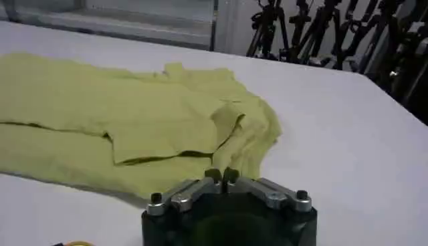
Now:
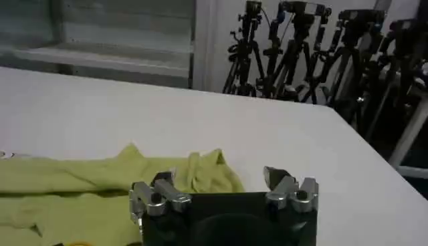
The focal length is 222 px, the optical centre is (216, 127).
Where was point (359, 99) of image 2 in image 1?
[392, 73]
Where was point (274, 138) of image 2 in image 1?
[301, 100]
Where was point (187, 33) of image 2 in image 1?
[210, 0]
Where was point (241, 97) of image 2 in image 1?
[263, 61]
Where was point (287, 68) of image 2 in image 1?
[313, 39]
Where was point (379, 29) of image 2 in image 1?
out of view
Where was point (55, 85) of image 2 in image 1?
[80, 44]
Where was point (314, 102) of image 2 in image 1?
hidden
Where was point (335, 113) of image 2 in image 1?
[367, 81]
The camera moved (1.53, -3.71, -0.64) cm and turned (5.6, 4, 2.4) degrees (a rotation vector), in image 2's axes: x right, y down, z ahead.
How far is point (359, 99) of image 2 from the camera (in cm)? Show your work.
Match in image 1: (392, 73)
Lens distortion: small
Corrected for the turn = (392, 73) rotated by (-5.6, -4, -2.4) degrees = (363, 91)
Parallax in y = 91 − 99 = -8 px, too small to triangulate
Depth by eye ≈ 106.1 cm
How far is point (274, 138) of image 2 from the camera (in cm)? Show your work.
Match in image 1: (301, 100)
Lens distortion: small
Corrected for the turn = (301, 100) rotated by (-5.6, -4, -2.4) degrees = (282, 119)
Parallax in y = 119 − 138 = -19 px
Pixels from centre = 119 − 127 = -8 px
Depth = (focal length × move down − pixels from centre × move ahead) / parallax = (222 × (-3.71) − (-8) × (-0.64)) / (-19) = (-823.62 − 5.12) / (-19) = -828.74 / (-19) = 43.6 cm
